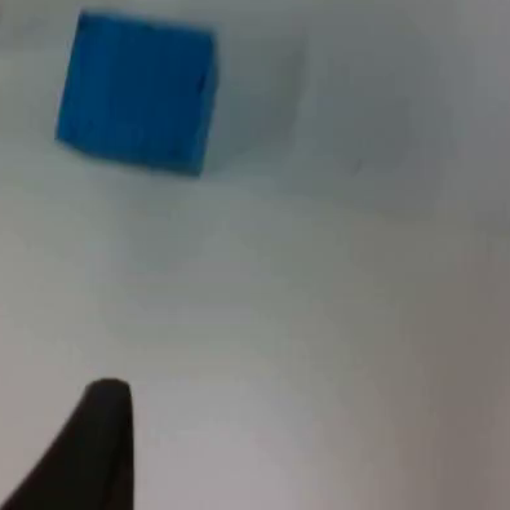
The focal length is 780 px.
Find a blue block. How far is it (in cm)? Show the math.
Pixel: (137, 100)
Edge pixels: (127, 161), (151, 23)
Apparent size = √((151 − 127)² + (161 − 23)²) = 140 px
Actual size ≈ 5.0 cm
Depth = focal length × actual size ÷ apparent size = 780 × 5.0 ÷ 140 = 27.9 cm
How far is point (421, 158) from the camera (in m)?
0.313
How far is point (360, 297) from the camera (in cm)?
30.9
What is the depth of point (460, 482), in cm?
29.7
